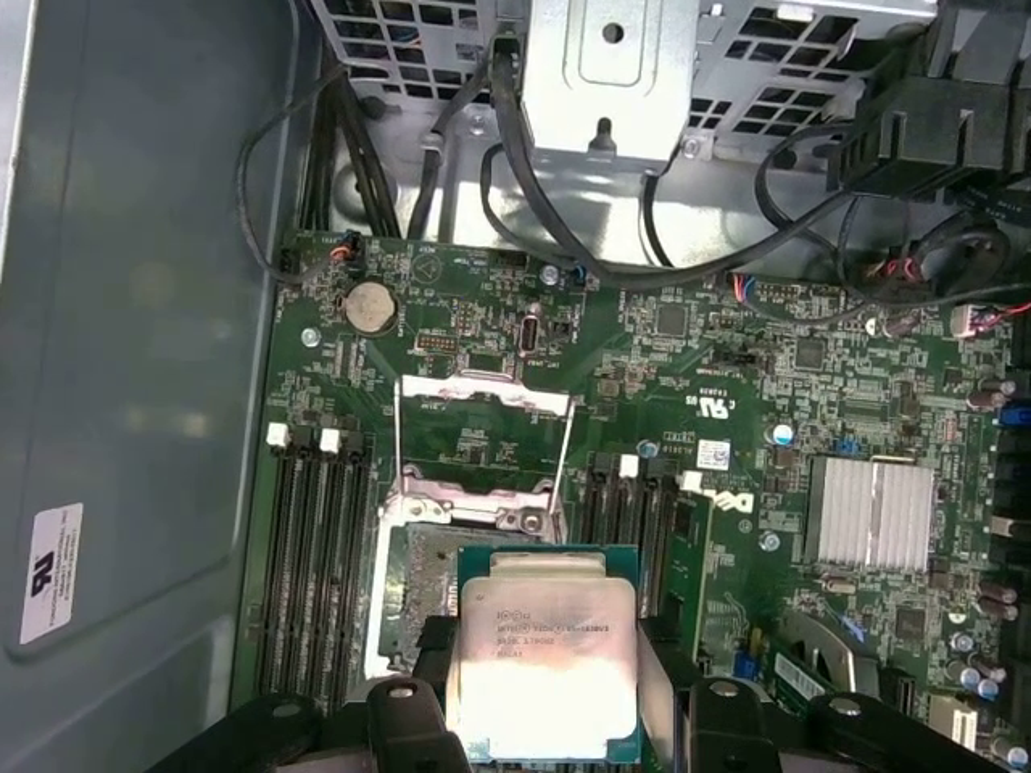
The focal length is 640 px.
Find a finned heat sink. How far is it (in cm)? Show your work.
Position in the image: (870, 512)
Edges: (809, 509), (932, 519)
Apparent span = sqrt((932 - 809)^2 + (519 - 509)^2) = 123 px
Real span: about 4.7 cm
Depth = focal length * real span / apparent span = 640 * 4.7 / 123 = 24.5 cm
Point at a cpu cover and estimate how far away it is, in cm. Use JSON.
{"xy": [484, 421], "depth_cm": 26.0}
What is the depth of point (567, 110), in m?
0.18
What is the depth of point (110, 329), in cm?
15.3
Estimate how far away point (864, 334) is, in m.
0.26
